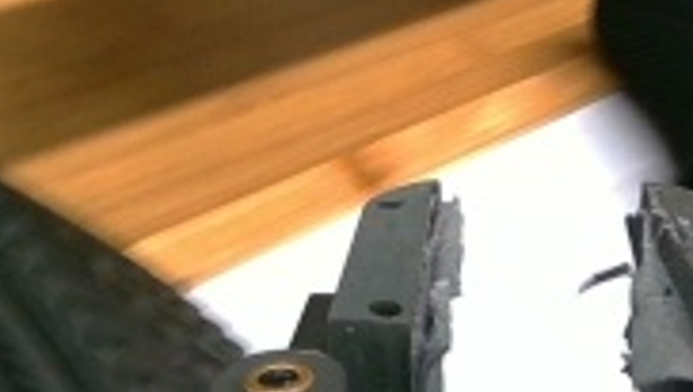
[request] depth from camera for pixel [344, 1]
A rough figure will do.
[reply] Measured from the camera, pixel [344, 1] is 39 centimetres away.
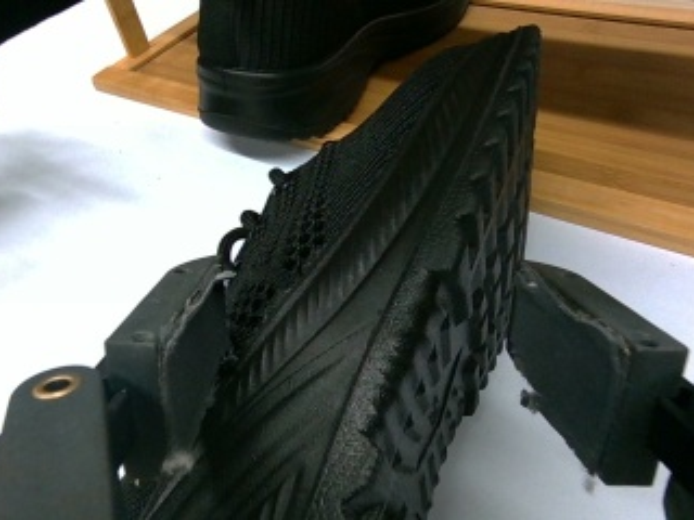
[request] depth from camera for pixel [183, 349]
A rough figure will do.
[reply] Measured from the camera, pixel [183, 349] is 7 centimetres away.
